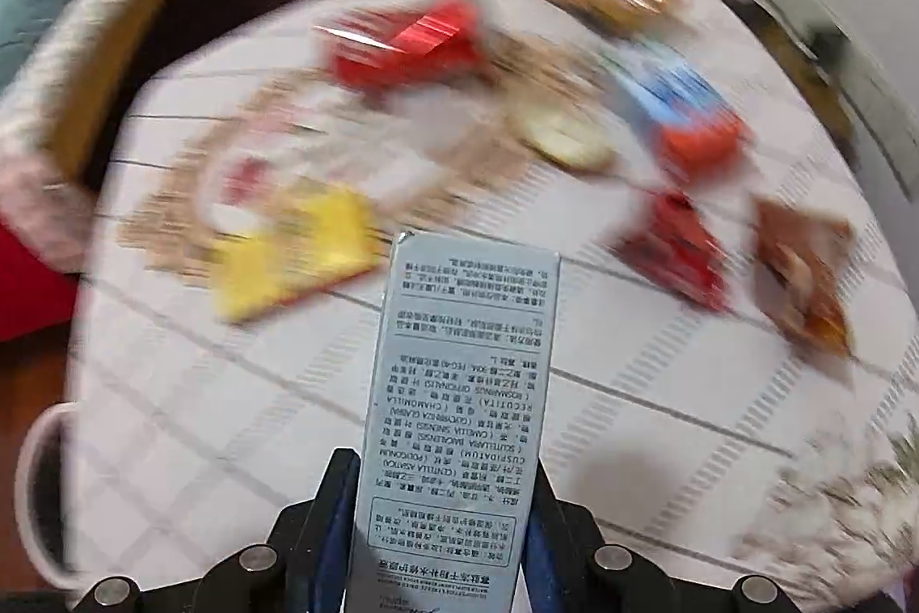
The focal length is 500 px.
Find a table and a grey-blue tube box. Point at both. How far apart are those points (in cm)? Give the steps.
Table: at (292, 403), depth ≈ 25.5 cm
Grey-blue tube box: at (460, 434), depth ≈ 9.6 cm
Offset in the image plane ≈ 8.0 cm
Depth offset = 25.5 − 9.6 = 15.9 cm
Straight-line distance = √(offset in the image plane² + depth offset²) = √(8.0² + 15.9²) = 17.8 cm
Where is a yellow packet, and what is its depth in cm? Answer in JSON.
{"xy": [300, 253], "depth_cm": 28.2}
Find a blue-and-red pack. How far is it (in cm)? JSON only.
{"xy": [684, 112], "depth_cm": 22.2}
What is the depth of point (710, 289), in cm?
21.4
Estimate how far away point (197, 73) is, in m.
0.412
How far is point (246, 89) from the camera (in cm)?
37.2
